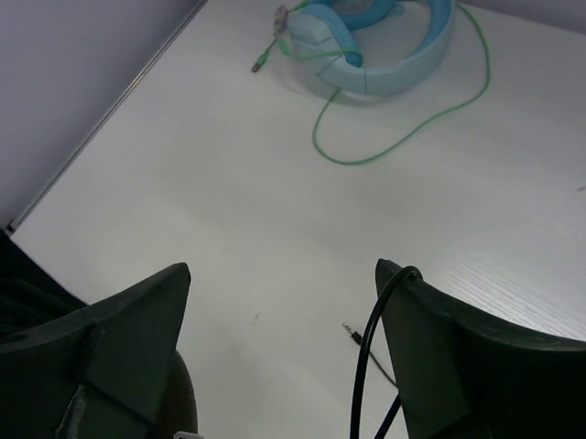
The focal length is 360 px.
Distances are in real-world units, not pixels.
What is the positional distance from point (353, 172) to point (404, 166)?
61 mm

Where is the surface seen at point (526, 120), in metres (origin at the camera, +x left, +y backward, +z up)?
(-0.269, -0.415, 0.118)

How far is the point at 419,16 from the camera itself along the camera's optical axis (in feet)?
1.60

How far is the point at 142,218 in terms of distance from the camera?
20.46 inches

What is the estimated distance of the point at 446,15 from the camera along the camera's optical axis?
42.2 centimetres

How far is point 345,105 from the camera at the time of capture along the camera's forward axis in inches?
19.22

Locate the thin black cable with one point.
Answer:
[357, 339]

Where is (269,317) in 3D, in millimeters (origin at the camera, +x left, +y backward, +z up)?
(29, -421, -111)

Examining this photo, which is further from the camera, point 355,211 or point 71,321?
point 355,211

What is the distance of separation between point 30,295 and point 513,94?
503 mm

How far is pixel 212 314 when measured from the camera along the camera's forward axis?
0.44 metres

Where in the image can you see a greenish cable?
(405, 138)

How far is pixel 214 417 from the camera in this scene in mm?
400

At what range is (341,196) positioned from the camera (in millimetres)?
447

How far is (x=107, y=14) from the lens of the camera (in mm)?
587

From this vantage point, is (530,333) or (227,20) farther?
(227,20)

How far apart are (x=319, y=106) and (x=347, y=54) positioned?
0.277 feet

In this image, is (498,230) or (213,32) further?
(213,32)

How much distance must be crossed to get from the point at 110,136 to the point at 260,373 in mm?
452
